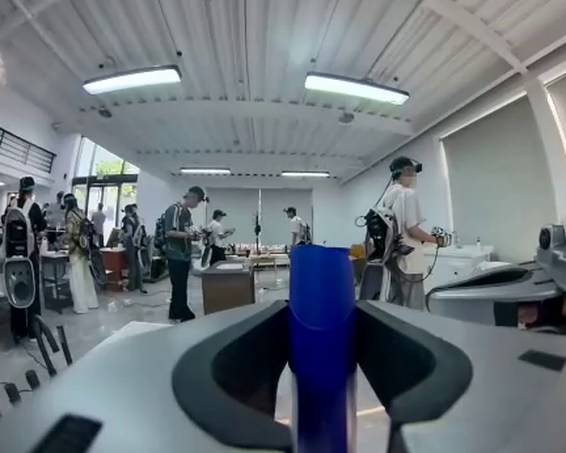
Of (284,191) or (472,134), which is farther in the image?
(284,191)

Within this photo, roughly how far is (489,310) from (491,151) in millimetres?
3128

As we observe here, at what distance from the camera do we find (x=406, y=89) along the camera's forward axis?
1892mm

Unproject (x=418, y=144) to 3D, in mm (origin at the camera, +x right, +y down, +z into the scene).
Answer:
(2440, -1479, 2867)

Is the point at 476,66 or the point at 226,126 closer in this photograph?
the point at 476,66

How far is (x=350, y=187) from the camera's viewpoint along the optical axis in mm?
5155

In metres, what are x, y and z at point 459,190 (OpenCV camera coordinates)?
(2.659, -0.500, 2.248)

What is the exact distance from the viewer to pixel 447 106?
186.0 centimetres

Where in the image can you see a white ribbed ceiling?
[243, 15]

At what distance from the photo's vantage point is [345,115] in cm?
219.2

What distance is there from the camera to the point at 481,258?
5.227 ft

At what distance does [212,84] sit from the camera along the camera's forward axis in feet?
7.00

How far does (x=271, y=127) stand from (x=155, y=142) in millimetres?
2569

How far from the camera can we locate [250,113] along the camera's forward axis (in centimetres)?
252.9

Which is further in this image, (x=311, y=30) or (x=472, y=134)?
(x=472, y=134)

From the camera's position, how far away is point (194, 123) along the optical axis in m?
3.13

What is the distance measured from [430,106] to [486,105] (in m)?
0.84

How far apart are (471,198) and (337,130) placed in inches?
100.30
